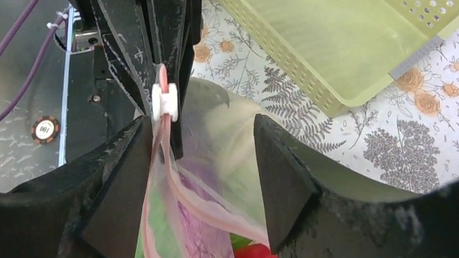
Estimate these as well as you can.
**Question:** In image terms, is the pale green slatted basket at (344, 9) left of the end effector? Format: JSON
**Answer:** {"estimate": false}

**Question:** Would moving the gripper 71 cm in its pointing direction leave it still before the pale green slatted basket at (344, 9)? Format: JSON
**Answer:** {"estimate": false}

